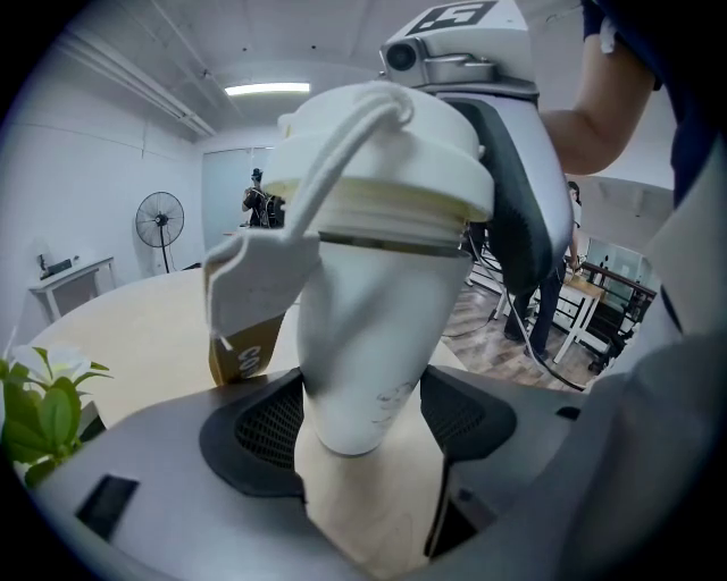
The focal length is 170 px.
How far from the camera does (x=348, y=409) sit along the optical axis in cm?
6.7

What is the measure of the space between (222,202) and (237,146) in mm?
1115

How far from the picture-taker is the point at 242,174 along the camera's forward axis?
245.2 centimetres

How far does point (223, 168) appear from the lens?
229.4cm

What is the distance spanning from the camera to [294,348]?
0.771ft

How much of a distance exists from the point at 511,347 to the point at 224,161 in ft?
17.329

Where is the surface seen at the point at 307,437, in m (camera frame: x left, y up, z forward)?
(0.051, -0.139, 0.123)

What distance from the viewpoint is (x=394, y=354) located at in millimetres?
53

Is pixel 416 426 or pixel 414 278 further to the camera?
pixel 416 426

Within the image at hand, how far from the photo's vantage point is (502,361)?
4.292 feet

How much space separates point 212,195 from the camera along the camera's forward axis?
2.406 m

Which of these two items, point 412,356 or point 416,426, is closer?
point 412,356

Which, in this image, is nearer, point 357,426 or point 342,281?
point 342,281

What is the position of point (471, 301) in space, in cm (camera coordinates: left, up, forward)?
(-174.5, -23.4, 247.7)

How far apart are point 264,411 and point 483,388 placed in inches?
3.12

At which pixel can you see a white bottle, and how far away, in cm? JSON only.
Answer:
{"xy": [369, 329], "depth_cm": 4.8}

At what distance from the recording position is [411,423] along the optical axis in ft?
0.469

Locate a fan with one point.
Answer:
[159,221]

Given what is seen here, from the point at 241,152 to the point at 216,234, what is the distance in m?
1.639
